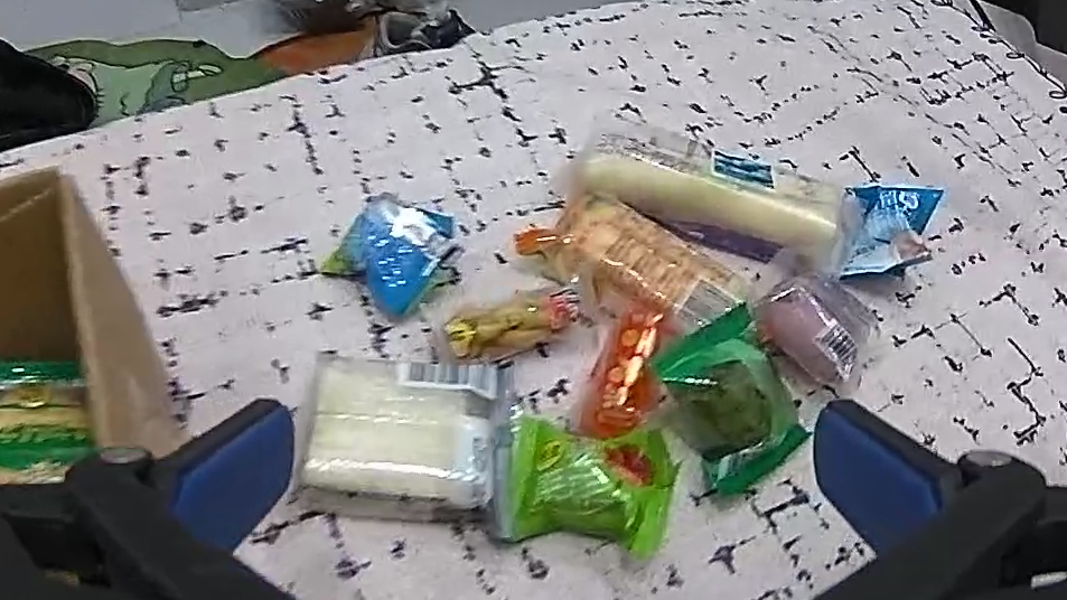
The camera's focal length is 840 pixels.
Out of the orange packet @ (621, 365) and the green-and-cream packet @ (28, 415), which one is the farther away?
The orange packet.
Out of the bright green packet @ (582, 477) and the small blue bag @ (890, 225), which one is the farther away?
The small blue bag.
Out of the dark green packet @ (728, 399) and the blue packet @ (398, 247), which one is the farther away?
The blue packet.
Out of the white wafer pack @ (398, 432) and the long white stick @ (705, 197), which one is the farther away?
The long white stick.
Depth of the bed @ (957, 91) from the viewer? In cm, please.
47cm.
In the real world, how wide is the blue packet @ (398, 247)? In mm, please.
42mm.
